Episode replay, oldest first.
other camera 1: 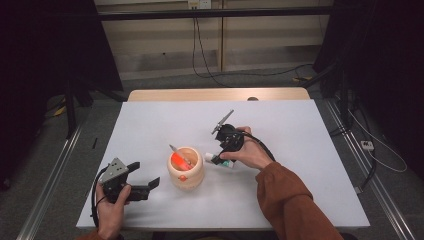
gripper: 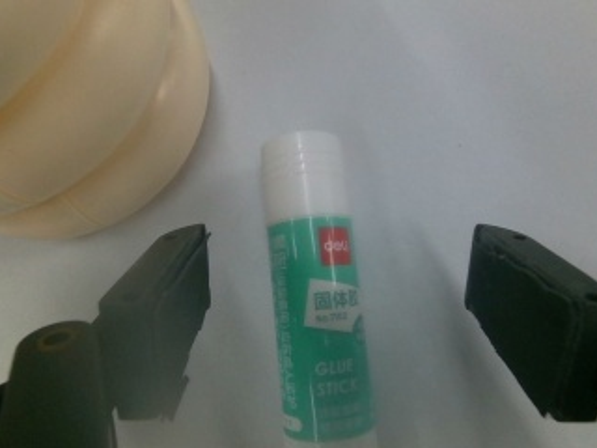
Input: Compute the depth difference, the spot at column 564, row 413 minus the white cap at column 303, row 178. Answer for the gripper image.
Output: -1.7 in.
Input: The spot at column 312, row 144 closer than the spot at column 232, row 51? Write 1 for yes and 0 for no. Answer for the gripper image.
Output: 1
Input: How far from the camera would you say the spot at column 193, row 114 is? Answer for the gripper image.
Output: 5.1 in.
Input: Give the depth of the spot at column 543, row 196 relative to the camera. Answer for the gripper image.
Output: 5.0 in.
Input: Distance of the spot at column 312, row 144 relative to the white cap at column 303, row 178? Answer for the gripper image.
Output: 0.4 in.
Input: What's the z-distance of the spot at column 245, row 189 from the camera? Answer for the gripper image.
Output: 5.5 in.
